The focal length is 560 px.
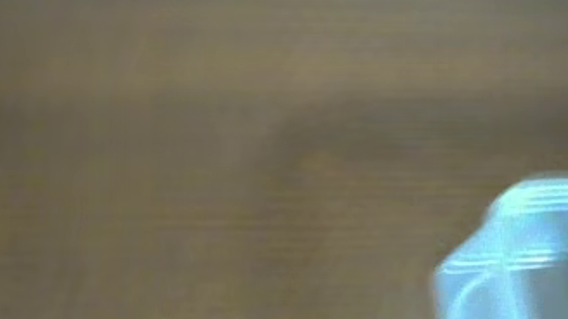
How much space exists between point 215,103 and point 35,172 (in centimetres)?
11.3

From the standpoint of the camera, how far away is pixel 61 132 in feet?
1.082

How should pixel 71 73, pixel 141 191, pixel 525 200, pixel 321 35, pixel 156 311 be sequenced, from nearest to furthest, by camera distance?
1. pixel 525 200
2. pixel 156 311
3. pixel 141 191
4. pixel 71 73
5. pixel 321 35

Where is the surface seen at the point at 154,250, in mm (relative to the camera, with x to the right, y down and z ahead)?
(-72, 50, 308)

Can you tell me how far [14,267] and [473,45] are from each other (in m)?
0.321

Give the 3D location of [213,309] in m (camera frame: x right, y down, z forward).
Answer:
(-0.038, 0.081, 0.298)

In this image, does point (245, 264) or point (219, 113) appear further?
point (219, 113)

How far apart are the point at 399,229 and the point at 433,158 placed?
0.176 ft

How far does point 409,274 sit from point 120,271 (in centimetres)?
16.2

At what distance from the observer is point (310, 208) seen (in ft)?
1.080

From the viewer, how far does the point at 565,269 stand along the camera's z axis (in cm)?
33.2

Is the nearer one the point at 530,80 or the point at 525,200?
the point at 525,200

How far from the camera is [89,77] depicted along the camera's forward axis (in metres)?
0.347

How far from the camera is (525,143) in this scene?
365mm

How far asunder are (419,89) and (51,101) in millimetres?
232

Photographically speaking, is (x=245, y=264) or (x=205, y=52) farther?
(x=205, y=52)

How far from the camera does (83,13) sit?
1.201 feet

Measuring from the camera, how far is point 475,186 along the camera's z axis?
0.348 meters

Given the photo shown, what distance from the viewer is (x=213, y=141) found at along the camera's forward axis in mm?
339

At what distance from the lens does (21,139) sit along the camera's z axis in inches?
12.79

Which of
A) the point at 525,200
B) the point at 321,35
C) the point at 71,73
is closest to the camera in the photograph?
the point at 525,200

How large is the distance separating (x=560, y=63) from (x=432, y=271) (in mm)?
183

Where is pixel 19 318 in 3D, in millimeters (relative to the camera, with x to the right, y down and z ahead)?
(-138, 83, 284)
